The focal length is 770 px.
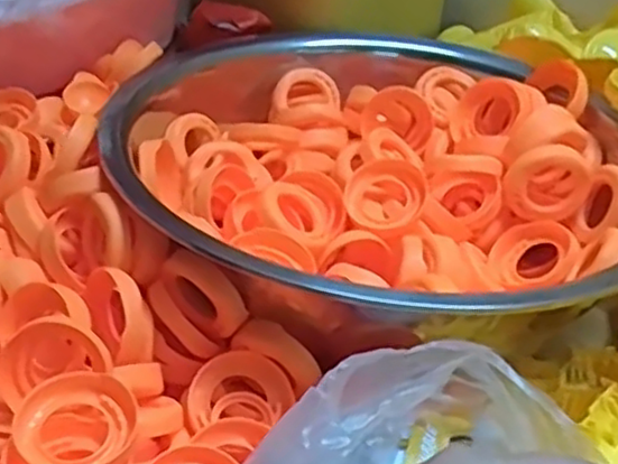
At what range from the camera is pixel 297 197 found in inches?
21.43

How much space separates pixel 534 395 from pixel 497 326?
125 mm

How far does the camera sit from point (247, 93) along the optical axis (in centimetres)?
68.3

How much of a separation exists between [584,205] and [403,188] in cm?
12.8

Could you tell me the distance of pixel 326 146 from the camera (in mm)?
644

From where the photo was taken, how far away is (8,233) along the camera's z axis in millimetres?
467

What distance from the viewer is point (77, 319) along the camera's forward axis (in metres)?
0.392

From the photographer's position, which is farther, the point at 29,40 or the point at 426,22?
the point at 426,22

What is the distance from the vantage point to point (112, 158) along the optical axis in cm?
49.3

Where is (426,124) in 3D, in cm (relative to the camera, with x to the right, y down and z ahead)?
(9.4, -8.5, 64.3)

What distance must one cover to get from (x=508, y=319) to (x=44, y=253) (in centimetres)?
27.9

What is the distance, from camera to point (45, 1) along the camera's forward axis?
55.7cm

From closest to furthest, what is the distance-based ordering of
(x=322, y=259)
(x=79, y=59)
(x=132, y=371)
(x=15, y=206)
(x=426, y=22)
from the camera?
(x=132, y=371), (x=15, y=206), (x=322, y=259), (x=79, y=59), (x=426, y=22)

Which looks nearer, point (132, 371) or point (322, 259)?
point (132, 371)

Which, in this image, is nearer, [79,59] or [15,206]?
[15,206]

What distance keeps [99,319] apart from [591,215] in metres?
0.353

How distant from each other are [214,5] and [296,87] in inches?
3.86

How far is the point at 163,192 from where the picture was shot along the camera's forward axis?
551mm

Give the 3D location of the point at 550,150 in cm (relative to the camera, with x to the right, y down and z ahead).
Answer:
(16.8, -5.6, 56.3)

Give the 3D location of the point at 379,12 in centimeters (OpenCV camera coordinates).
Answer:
(6.4, -20.3, 74.7)

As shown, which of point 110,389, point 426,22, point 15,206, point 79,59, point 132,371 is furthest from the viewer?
point 426,22

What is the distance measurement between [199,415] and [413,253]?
0.589 ft

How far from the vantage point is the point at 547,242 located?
1.879 feet
